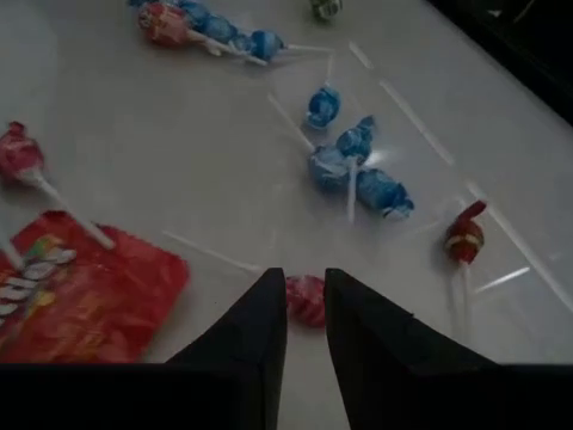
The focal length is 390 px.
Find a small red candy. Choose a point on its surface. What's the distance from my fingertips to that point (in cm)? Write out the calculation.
Where the fingertips would meet: at (308, 283), depth ≈ 10.9 cm
Small red candy: at (305, 298), depth ≈ 15.7 cm
Forward = object depth - fingertip depth = 15.7 - 10.9 = 4.8 cm
Right of the fingertips ≈ 0.3 cm
Down from the fingertips ≈ 1.4 cm
Total distance = √(forward² + right² + down²) = √(4.8² + 0.3² + 1.4²) = 5.0 cm
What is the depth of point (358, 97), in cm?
28.4
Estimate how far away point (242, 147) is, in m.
0.222
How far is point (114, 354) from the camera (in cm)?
13.0
